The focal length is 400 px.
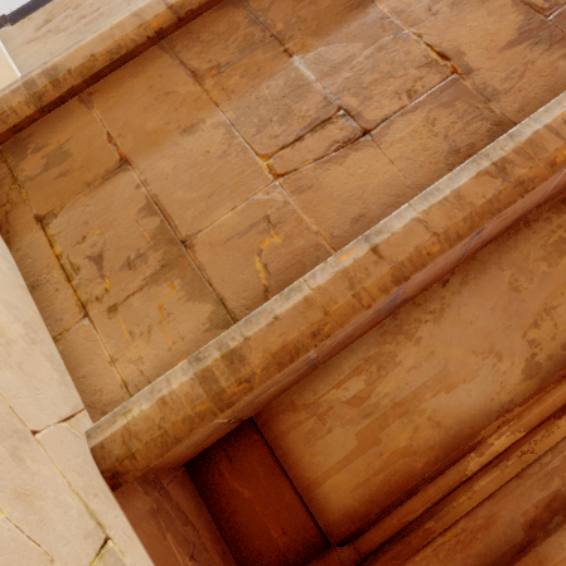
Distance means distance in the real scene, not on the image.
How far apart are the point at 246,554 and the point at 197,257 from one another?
1.93 meters

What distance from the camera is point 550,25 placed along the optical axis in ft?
8.27

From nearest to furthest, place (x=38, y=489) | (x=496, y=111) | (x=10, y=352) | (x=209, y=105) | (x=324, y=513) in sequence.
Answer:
(x=38, y=489), (x=10, y=352), (x=496, y=111), (x=324, y=513), (x=209, y=105)

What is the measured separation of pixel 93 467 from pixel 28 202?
5.93ft

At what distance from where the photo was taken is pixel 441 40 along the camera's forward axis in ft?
8.64

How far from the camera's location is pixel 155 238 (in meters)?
2.54

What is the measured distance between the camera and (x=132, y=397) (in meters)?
2.13

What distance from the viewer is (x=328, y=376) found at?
2.86 meters

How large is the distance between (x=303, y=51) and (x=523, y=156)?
5.27 feet

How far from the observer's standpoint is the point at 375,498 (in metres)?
2.54

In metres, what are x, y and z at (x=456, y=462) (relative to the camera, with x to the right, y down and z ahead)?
(1.12, 1.16, 2.46)

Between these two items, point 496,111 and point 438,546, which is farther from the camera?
point 496,111

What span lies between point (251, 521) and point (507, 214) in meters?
2.58

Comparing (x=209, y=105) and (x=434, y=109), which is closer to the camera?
(x=434, y=109)

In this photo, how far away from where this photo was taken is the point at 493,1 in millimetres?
2661

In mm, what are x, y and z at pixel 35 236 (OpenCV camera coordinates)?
(-1564, -286, 2714)

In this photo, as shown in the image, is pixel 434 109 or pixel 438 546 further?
pixel 434 109

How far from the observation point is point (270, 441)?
279cm

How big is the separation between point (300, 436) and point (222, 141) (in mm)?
2048

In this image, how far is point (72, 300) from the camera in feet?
8.24

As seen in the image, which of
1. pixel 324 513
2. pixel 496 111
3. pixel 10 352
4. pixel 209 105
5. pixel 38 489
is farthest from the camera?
pixel 209 105

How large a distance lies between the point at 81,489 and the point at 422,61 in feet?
10.0

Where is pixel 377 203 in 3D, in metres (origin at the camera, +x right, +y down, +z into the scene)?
(0.56, -0.46, 2.34)
